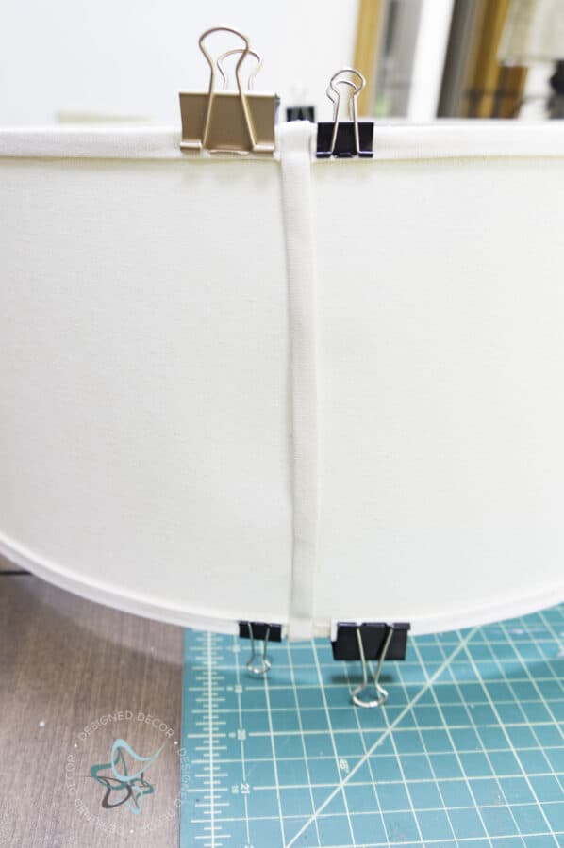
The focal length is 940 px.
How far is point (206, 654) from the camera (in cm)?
49.0
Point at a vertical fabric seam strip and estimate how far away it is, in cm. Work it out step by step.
Position in the image: (302, 370)
Edge pixels: (298, 122), (306, 638)
Apparent size = sqrt((306 - 298)^2 + (638 - 122)^2) = 516 px
Real size: about 19.0 cm
Depth = focal length * real size / apparent size = 940 * 19.0 / 516 = 34.6 cm
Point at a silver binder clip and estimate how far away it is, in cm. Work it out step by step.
Position in the image: (228, 108)
Edge pixels: (219, 26), (234, 153)
Apparent size = sqrt((234 - 219)^2 + (153 - 26)^2) = 128 px
Real size: about 4.3 cm
Depth = focal length * real size / apparent size = 940 * 4.3 / 128 = 31.6 cm
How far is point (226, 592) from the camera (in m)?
0.404
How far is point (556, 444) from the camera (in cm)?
37.9
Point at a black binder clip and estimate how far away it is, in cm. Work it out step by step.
Position in the image: (348, 129)
Edge pixels: (343, 157), (347, 68)
Apparent size = sqrt((347 - 343)^2 + (157 - 68)^2) = 89 px
Real size: about 3.0 cm
Depth = focal length * real size / apparent size = 940 * 3.0 / 89 = 31.7 cm
